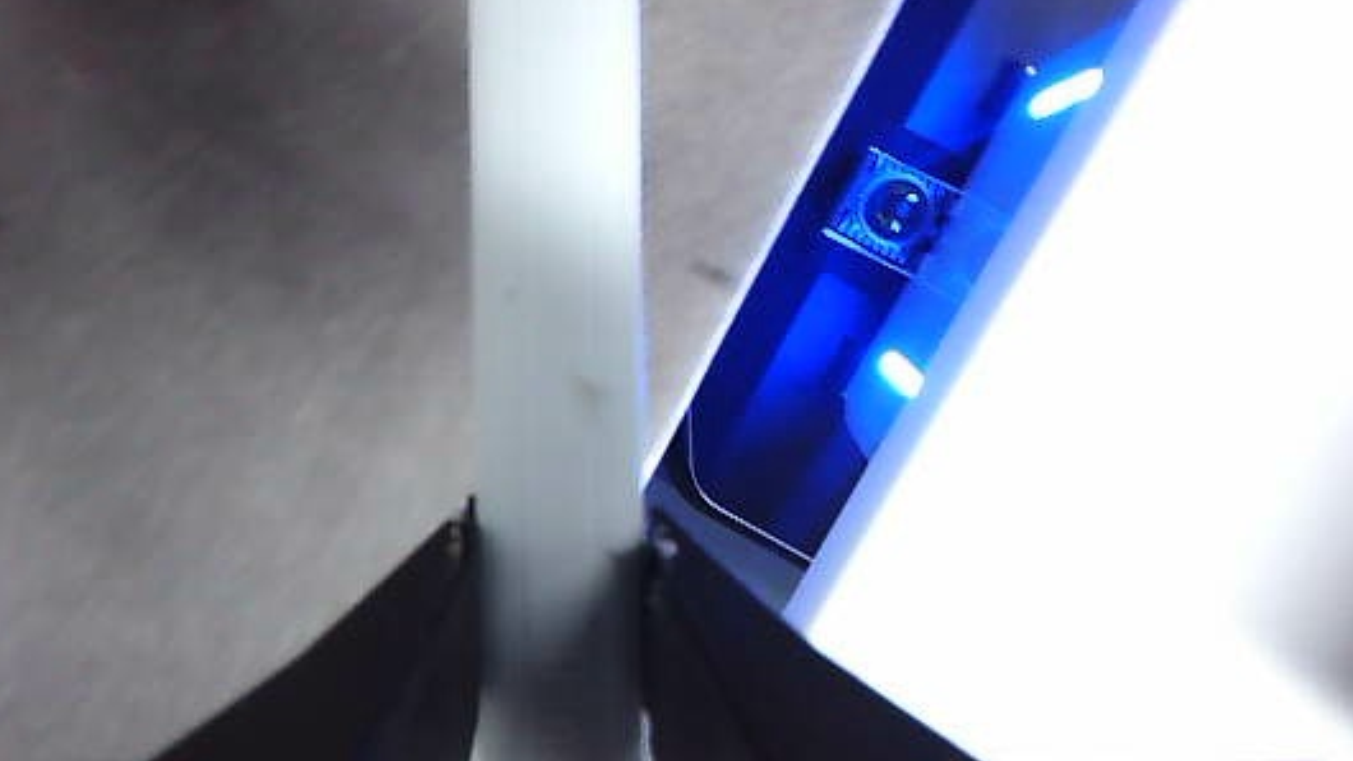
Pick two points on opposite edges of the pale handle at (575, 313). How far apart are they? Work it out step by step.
Actual span: about 1.7 cm
Opposite edges: (474, 314), (643, 313)
Span in pixels = sqrt((643 - 474)^2 + (314 - 313)^2) = 169 px
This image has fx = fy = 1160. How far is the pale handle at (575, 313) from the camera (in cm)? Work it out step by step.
Depth = focal length * actual span / span in pixels = 1160 * 1.7 / 169 = 11.7 cm
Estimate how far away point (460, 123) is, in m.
0.251
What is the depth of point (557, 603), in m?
0.116
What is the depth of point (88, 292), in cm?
25.7
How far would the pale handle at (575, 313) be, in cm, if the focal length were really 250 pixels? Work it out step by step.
Depth = focal length * actual span / span in pixels = 250 * 1.7 / 169 = 2.5 cm
